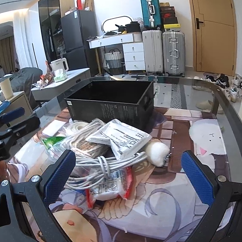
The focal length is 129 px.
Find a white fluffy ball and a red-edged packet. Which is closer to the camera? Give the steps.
White fluffy ball: pixel (157, 153), depth ≈ 18.4 cm
Red-edged packet: pixel (110, 186), depth ≈ 14.1 cm
Comparison: 14.1 < 18.4
Closer: red-edged packet
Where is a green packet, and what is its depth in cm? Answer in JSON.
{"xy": [51, 140], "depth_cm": 19.7}
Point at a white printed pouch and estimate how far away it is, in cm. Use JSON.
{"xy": [122, 136], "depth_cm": 19.6}
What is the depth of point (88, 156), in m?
0.174
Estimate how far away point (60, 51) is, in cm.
231.8
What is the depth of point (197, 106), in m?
0.355
